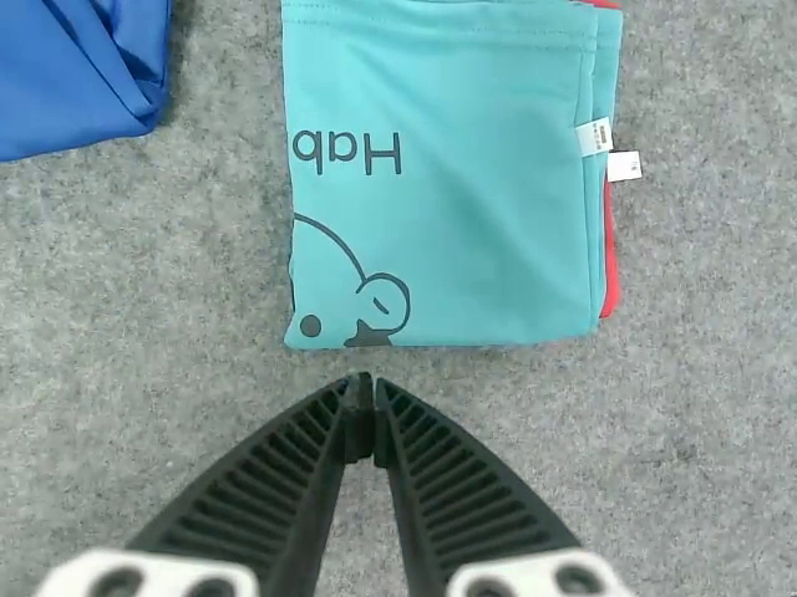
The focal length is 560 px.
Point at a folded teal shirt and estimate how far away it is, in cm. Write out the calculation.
Position in the image: (436, 187)
Edge pixels: (290, 174), (605, 174)
Size in pixels = 605 - 290 = 315 px
Physical size ≈ 14.0 cm
Distance from the camera = focal length × physical size / size in pixels = 560 × 14.0 / 315 = 24.9 cm
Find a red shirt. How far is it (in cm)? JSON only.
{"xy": [608, 249], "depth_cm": 27.5}
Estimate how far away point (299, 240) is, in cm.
25.0
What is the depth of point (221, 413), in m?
0.273
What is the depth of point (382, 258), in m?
0.254
